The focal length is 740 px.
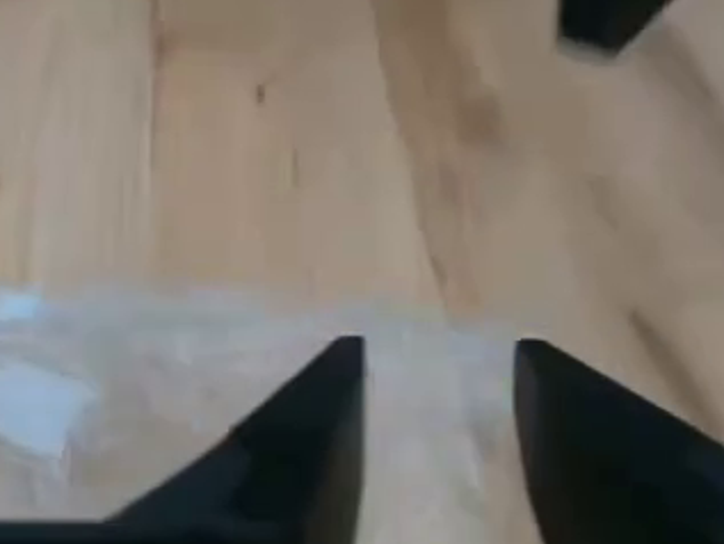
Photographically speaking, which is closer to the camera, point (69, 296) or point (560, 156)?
point (69, 296)

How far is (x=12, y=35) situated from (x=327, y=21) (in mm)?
130

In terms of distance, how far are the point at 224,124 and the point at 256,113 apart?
13mm

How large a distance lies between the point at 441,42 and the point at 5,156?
17.4cm

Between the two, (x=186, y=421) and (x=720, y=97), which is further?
(x=720, y=97)

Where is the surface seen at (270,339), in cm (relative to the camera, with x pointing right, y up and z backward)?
(-2.7, -2.0, -21.7)

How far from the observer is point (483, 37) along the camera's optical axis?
0.308 meters

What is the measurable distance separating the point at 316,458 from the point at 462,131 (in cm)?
21.9

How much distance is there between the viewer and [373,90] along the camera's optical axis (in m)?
0.285

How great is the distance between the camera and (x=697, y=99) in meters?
0.286

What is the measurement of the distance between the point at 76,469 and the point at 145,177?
0.344 ft

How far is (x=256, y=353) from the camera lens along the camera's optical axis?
8.45 inches

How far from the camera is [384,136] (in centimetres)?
27.0

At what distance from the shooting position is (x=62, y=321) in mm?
220

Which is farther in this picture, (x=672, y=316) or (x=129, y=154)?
(x=129, y=154)

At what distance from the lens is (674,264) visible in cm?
23.6

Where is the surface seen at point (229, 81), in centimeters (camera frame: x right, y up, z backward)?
(-5.2, 7.4, -28.8)

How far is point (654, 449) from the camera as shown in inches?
2.78

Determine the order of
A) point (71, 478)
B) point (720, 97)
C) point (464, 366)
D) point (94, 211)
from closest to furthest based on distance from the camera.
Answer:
1. point (71, 478)
2. point (464, 366)
3. point (94, 211)
4. point (720, 97)

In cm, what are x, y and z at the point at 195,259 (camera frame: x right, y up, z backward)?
(-5.2, 0.4, -23.5)

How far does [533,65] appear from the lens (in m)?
0.298

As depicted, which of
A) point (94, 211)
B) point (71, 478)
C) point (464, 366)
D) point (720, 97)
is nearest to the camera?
point (71, 478)

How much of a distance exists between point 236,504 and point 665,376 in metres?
0.180
